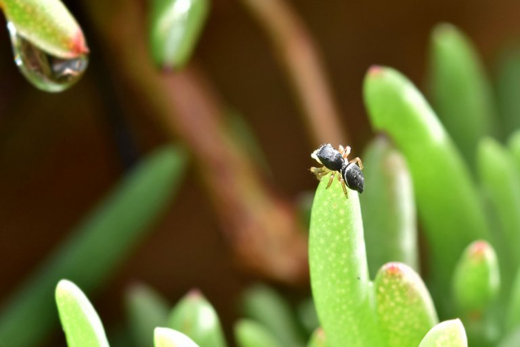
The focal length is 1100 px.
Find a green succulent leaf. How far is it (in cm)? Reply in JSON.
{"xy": [429, 172], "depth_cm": 9.2}
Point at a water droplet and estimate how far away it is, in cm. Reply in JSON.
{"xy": [45, 64], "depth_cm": 8.1}
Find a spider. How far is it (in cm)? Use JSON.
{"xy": [339, 166], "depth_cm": 7.8}
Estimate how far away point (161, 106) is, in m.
0.11
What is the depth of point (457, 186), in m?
0.09
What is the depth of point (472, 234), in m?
0.09
